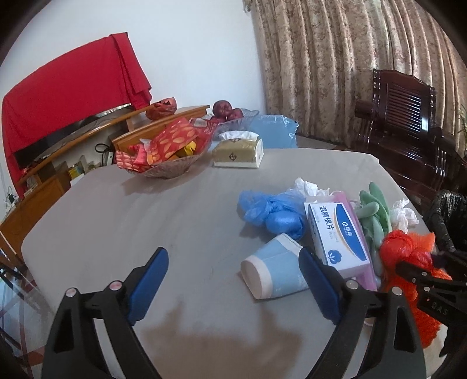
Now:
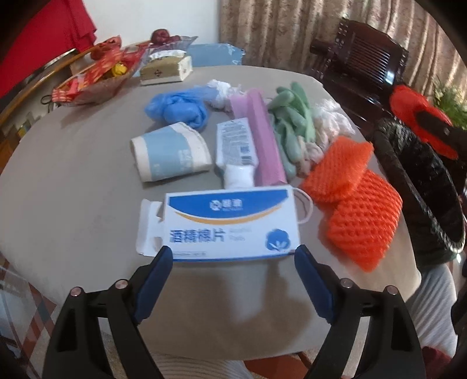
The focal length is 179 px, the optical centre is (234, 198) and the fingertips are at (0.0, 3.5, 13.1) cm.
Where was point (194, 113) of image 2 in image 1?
[298, 226]
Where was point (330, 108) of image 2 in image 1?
[402, 206]
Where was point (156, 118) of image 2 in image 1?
[254, 224]
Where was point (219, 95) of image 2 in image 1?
[309, 197]
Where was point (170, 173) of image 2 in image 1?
[287, 294]
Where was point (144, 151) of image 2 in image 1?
[268, 276]
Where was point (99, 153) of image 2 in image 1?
[190, 248]
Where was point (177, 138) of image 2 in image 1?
[291, 259]
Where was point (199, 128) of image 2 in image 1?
[299, 238]
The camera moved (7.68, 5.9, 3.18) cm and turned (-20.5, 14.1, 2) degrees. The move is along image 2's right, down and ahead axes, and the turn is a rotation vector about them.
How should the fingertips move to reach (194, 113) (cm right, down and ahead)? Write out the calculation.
Match in image 1: (298, 226)
Lens distortion: too large to triangulate
Estimated depth ≈ 20.8 cm
Right of the camera ≈ -5.1 cm
Down from the camera ≈ -10.8 cm
Offset = (right, down, depth) - fingertips = (-5.1, -10.8, 20.8) - (0.0, 3.5, 13.1) = (-5.1, -14.3, 7.7) cm
Between the fingers? no
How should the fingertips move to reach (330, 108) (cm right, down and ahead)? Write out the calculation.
Match in image 1: (402, 206)
Lens distortion: too large to triangulate
Estimated depth ≈ 20.9 cm
Right of the camera ≈ 14.0 cm
Down from the camera ≈ -13.1 cm
Offset = (right, down, depth) - fingertips = (14.0, -13.1, 20.9) - (0.0, 3.5, 13.1) = (14.0, -16.6, 7.8) cm
Between the fingers? no
